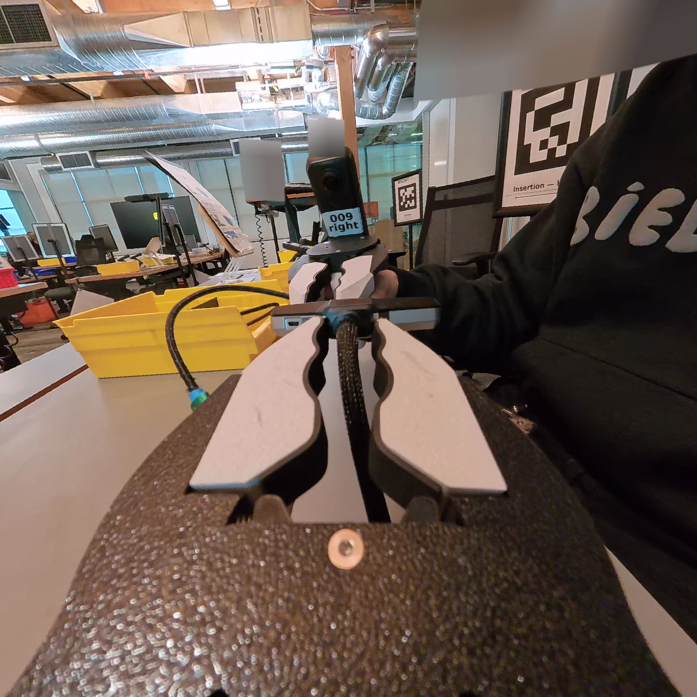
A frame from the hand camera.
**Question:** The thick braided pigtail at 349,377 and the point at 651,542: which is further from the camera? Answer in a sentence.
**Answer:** Ranking the thick braided pigtail at 349,377 and the point at 651,542 by depth, the farther comes out as the point at 651,542.

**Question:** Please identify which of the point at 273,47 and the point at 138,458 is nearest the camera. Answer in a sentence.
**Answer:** Of the point at 273,47 and the point at 138,458, the camera is closer to the point at 138,458.

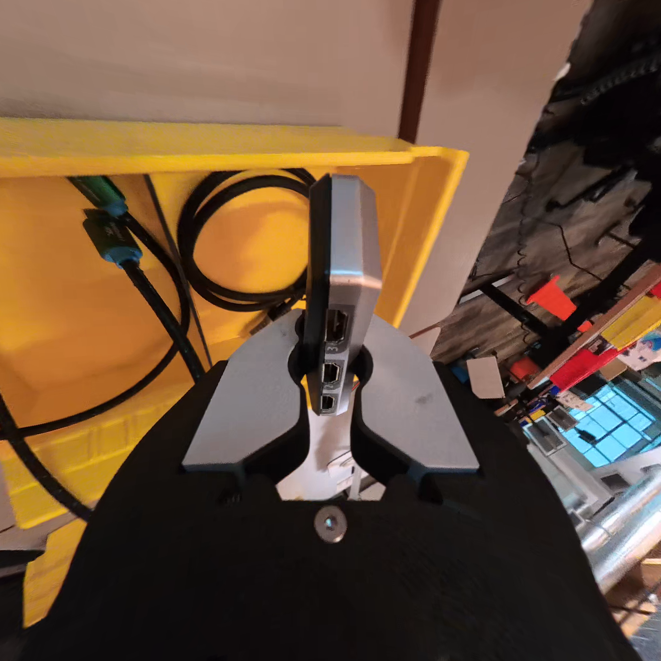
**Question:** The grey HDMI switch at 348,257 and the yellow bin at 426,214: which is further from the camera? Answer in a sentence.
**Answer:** Ranking the grey HDMI switch at 348,257 and the yellow bin at 426,214 by depth, the farther comes out as the yellow bin.

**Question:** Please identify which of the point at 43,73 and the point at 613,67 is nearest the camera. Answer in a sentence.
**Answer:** Of the point at 43,73 and the point at 613,67, the camera is closer to the point at 43,73.

